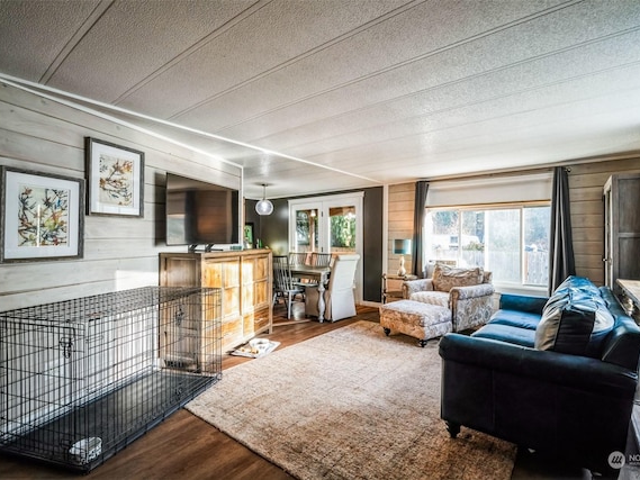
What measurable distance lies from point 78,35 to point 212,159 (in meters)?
2.38

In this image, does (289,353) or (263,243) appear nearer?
(289,353)

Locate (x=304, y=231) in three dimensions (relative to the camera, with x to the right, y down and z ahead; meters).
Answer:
(-0.34, -0.20, 7.37)

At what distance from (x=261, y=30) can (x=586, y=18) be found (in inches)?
59.2

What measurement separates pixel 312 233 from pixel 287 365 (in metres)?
4.21

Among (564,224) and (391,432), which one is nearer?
(391,432)

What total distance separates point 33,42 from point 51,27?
0.21 m

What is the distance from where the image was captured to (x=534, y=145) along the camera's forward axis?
349cm

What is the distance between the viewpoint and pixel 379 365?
3.23 metres

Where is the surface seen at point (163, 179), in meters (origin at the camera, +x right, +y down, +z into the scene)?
(-1.57, -0.61, 3.35)

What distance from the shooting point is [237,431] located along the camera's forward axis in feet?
7.06

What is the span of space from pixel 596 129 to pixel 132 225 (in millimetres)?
4377

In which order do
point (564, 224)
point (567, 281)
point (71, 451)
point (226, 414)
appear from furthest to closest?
point (564, 224), point (567, 281), point (226, 414), point (71, 451)

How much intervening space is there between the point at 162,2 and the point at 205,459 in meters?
2.33

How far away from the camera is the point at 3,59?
188 cm

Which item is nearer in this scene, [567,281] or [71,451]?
[71,451]

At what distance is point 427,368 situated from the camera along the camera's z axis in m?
3.15

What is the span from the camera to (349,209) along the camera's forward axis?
21.6 feet

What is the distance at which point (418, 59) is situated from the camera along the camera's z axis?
181 cm

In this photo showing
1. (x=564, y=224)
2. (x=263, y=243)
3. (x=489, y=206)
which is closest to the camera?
(x=564, y=224)

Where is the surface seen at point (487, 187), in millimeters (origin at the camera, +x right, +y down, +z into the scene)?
(2574, -811, 4898)

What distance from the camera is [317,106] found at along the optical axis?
2479 mm

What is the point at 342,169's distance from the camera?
15.7 feet
